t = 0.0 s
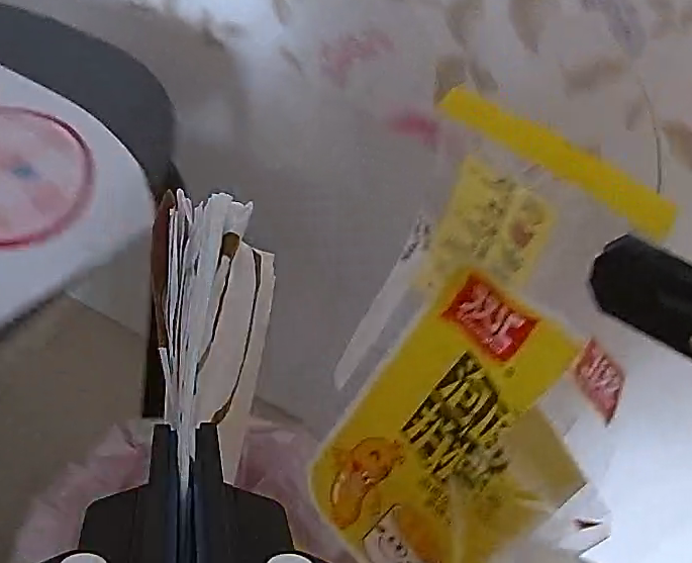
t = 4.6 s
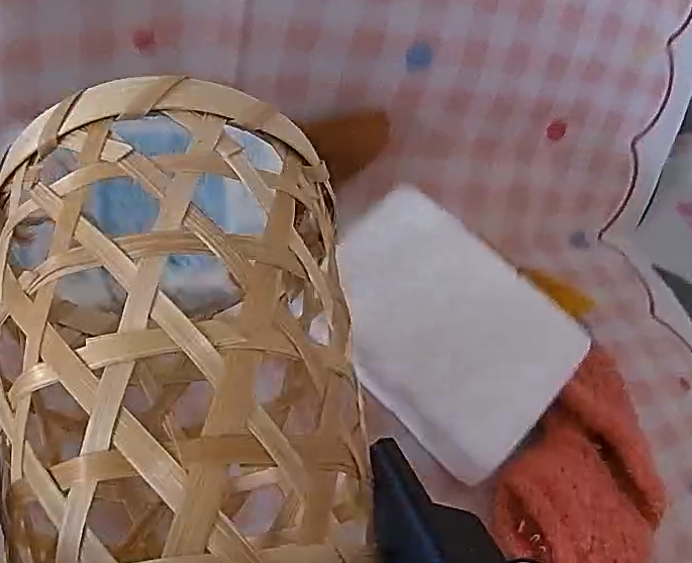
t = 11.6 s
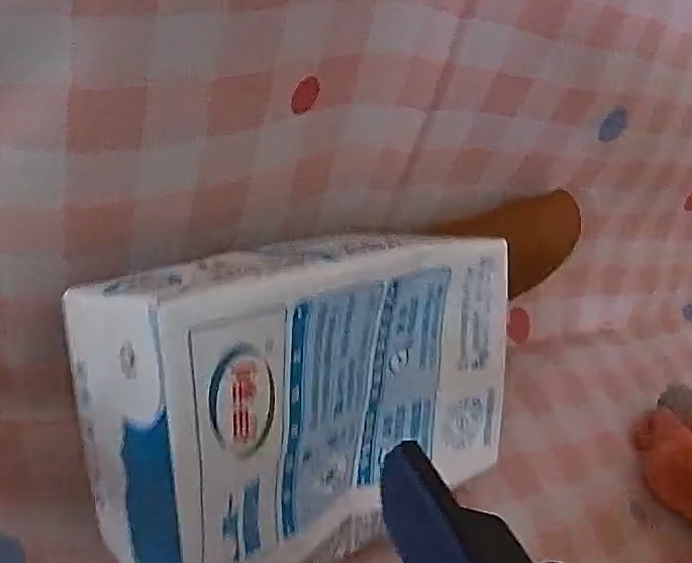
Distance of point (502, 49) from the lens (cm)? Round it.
roughly 16 centimeters
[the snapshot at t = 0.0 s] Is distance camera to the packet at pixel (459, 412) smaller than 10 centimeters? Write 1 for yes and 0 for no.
0
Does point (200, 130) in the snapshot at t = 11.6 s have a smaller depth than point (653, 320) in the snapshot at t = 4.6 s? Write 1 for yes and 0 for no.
1
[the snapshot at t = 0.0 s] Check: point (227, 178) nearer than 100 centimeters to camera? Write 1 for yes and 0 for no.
1
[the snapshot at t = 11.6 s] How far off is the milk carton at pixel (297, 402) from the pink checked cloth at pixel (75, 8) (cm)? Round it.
roughly 8 centimeters
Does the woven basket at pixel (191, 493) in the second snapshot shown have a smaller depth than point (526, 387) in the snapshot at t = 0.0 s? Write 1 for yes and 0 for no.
1
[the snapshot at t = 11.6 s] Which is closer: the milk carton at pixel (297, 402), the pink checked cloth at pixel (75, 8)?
the pink checked cloth
